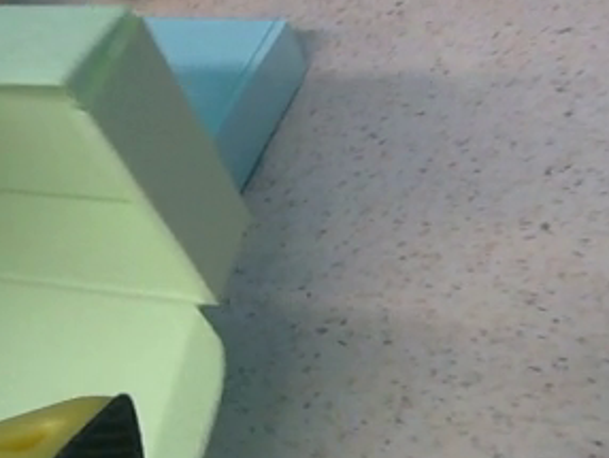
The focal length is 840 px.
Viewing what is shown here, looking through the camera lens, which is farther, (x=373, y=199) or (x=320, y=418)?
(x=373, y=199)

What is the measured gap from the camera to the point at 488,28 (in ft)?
1.500

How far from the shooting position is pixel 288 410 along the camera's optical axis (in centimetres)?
36.8

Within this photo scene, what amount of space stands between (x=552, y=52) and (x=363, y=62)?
11.0 centimetres

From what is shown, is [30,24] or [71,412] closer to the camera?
[71,412]

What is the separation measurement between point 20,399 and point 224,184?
96mm

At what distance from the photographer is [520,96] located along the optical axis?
0.420 m

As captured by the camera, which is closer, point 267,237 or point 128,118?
point 128,118

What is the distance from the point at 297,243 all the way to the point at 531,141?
0.413 ft

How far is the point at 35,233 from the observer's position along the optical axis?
1.063ft

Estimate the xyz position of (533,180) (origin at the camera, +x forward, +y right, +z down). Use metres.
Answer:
(0.387, 0.108, -0.023)

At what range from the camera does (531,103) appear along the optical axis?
0.414m

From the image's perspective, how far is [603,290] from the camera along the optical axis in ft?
1.128

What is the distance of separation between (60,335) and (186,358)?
0.166 feet

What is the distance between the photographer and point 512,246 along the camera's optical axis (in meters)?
0.372

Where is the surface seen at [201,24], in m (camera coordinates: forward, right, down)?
(0.481, -0.060, -0.118)

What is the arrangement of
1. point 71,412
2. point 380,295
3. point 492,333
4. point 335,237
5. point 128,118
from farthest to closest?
point 335,237, point 380,295, point 492,333, point 128,118, point 71,412

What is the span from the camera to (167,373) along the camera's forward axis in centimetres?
27.9

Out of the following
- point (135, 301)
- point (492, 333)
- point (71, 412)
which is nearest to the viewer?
point (71, 412)

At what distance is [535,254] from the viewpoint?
365mm

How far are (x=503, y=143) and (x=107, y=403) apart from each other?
0.342 metres

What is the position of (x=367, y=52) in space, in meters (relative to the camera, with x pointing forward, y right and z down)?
(0.481, 0.037, -0.104)

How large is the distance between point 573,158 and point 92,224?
8.62 inches
